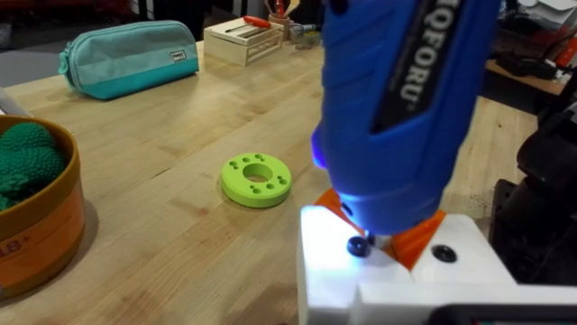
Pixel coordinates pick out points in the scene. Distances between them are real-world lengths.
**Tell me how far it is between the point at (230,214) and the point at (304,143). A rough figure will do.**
Best guess: 18 cm.

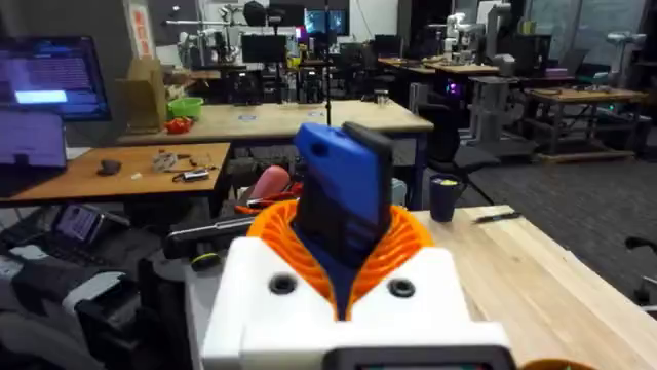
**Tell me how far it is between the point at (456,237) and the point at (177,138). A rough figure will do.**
Best guess: 173 cm.

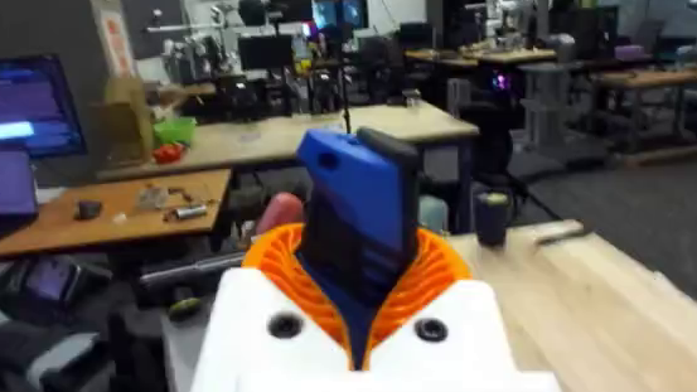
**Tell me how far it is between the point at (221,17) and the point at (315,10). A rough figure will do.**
Best guess: 107 cm.

